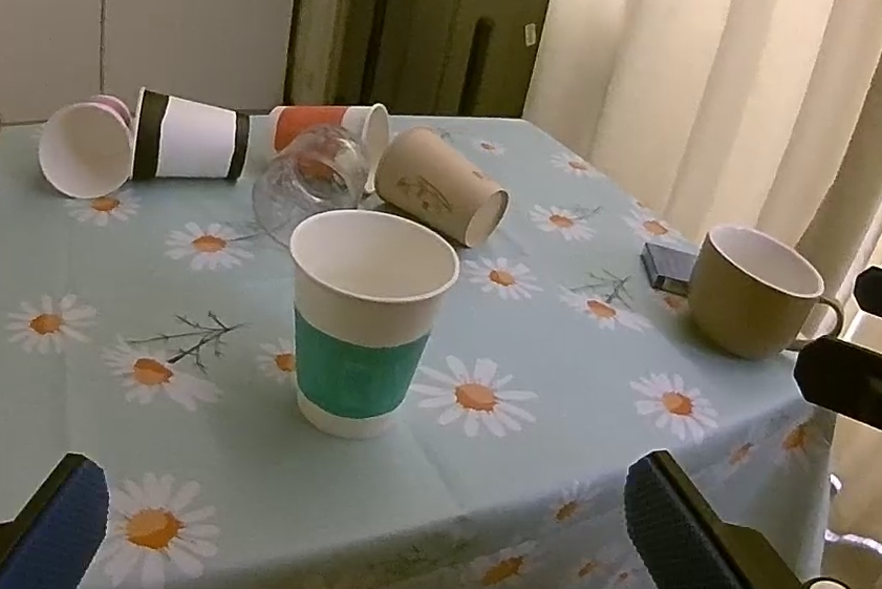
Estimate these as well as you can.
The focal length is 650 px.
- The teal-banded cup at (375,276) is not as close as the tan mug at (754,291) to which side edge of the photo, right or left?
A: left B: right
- B
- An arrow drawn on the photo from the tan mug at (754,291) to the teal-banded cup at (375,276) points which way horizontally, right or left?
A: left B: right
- A
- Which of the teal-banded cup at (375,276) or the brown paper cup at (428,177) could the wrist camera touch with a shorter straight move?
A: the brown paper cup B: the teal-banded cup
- B
